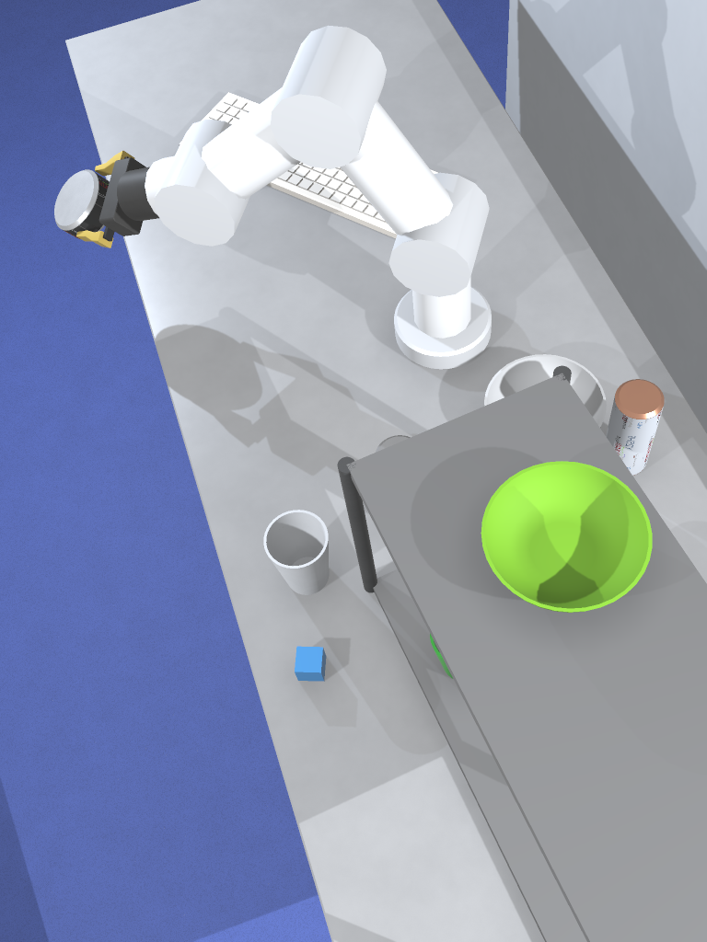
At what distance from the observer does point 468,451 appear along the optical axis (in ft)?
3.084

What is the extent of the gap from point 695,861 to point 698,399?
1139 mm

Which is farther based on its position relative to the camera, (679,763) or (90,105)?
(90,105)

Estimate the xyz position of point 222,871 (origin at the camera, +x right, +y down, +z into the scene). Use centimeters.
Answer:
(-23.5, 71.8, 183.6)

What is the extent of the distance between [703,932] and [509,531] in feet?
1.105

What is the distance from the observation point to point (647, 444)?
116.5cm

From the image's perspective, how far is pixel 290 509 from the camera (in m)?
1.246

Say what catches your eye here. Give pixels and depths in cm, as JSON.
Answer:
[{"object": "bowl", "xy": [566, 536], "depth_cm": 88.3}, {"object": "cube", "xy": [310, 663], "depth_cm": 111.4}]

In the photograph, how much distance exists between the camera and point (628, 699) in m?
0.812

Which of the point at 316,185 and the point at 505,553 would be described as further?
the point at 316,185

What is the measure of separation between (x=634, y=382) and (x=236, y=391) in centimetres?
51.0

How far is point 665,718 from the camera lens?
802 millimetres

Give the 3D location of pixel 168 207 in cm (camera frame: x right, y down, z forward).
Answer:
(-21.0, -29.9, 116.0)

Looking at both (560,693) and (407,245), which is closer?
(560,693)

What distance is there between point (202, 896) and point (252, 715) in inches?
13.11

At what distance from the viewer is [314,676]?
3.677 ft

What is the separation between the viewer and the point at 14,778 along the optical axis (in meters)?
1.958

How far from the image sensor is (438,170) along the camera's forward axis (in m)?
1.507
